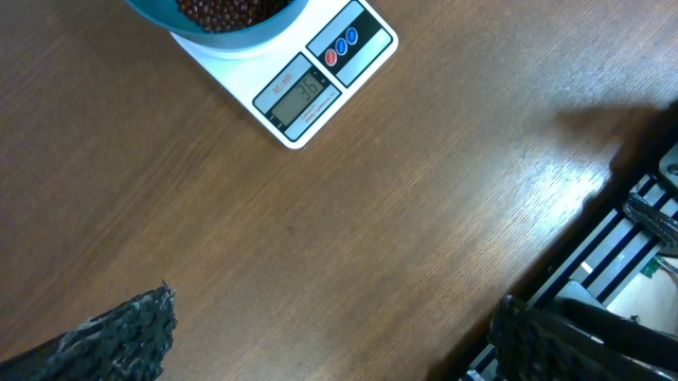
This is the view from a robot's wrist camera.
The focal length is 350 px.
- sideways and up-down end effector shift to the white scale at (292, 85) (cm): left by 4.4 and up by 1.9
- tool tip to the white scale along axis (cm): 26.5
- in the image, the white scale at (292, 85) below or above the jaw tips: above
